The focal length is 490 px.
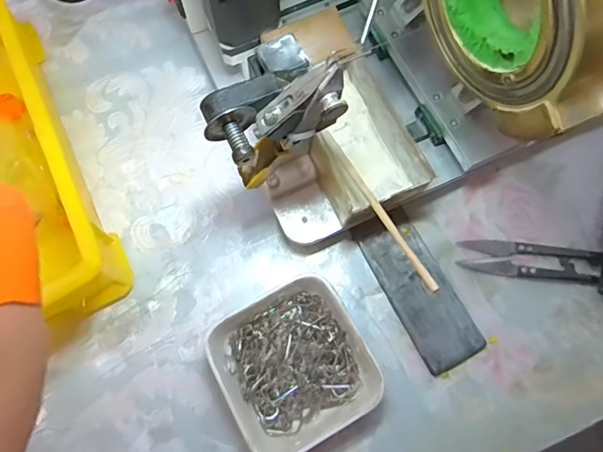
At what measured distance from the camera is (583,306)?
31.6 centimetres

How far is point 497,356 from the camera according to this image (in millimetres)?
308

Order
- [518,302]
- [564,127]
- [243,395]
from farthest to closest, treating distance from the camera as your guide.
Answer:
[518,302] > [243,395] > [564,127]

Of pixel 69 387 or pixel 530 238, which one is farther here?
pixel 530 238

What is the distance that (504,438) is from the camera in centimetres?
29.5

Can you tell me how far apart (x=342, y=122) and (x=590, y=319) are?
0.624ft

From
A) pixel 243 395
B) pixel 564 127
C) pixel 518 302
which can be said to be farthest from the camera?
pixel 518 302

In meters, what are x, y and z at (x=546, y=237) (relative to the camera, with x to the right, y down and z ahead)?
(0.154, 0.006, 0.324)

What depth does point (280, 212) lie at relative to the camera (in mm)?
306

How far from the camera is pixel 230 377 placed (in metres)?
0.283

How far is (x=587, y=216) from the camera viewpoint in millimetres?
329

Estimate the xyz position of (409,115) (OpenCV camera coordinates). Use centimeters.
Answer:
(7.1, -7.5, 32.9)

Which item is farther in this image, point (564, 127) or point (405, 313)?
point (405, 313)

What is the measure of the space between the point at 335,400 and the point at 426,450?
2.25 inches

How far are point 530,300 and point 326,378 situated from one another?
0.441ft

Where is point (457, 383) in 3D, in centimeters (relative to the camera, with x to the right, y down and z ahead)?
(9.0, 9.0, 30.4)

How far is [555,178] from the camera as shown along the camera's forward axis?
0.336 m

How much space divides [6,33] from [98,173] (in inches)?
4.08

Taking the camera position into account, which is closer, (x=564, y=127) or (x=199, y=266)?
(x=564, y=127)

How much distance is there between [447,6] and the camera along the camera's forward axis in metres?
0.225

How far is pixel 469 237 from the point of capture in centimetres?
32.6

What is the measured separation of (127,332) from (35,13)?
0.267 meters

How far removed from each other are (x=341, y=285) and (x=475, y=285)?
8.3 centimetres
